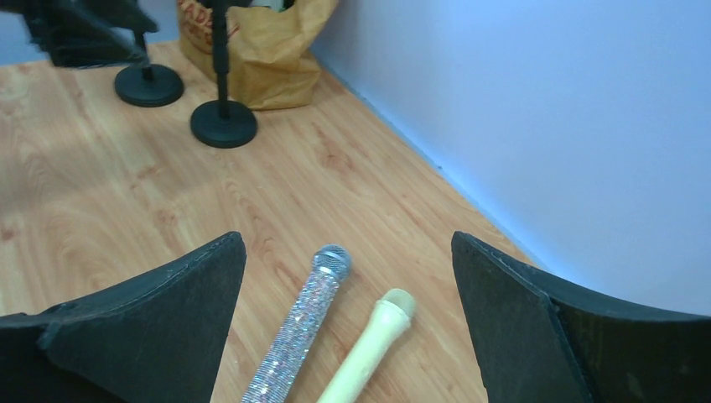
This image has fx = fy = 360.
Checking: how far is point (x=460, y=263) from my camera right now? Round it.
14 centimeters
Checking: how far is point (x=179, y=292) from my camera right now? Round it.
9 centimeters
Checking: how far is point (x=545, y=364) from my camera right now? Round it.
8 centimeters
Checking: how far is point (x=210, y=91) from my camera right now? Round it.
66 centimeters
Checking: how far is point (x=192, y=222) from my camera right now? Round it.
49 centimeters
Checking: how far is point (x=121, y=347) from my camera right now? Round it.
7 centimeters
